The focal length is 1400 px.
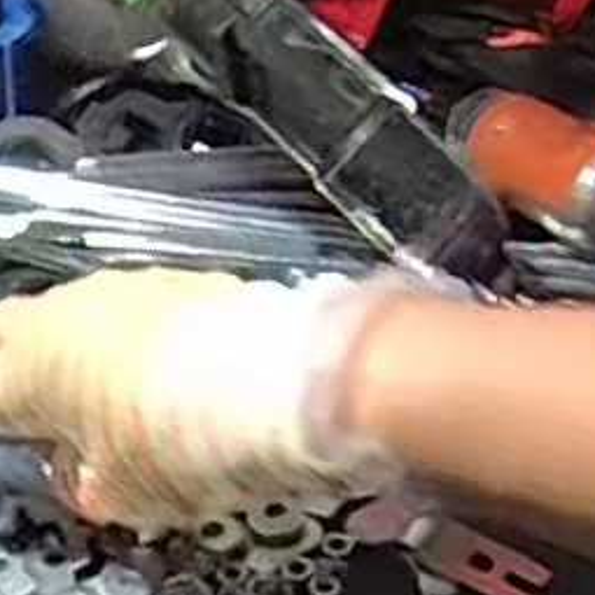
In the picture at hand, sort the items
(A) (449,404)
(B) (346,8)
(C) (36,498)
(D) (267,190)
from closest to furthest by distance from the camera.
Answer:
(A) (449,404) → (C) (36,498) → (D) (267,190) → (B) (346,8)

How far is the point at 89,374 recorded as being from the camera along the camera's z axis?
0.388m

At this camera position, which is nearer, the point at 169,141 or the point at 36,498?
the point at 36,498

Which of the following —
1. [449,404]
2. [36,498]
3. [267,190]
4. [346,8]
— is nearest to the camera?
[449,404]

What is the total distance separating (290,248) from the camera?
533 mm

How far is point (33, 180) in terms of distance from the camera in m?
0.571

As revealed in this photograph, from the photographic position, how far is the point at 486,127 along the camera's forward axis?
0.559 meters

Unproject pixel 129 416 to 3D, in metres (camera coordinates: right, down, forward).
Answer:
(-0.045, 0.032, 0.375)

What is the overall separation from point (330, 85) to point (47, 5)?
0.186 m

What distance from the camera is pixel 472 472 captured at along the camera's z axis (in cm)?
35.1

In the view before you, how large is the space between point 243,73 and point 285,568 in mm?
164

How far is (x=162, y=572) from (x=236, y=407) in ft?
0.326

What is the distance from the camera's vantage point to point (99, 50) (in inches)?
24.59

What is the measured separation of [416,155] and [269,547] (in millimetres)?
141

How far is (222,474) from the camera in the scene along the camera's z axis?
370mm

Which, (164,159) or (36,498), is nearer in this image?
(36,498)

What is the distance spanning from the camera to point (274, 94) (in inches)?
18.81

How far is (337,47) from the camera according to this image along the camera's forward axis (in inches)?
19.33

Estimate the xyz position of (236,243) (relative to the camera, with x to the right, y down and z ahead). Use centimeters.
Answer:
(-2.3, -2.1, 53.9)

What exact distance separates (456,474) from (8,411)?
128 millimetres

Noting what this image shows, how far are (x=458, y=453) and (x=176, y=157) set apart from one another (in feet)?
0.936

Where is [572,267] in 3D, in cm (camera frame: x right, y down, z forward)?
(10.1, -1.1, 52.2)

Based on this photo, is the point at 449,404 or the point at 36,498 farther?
the point at 36,498
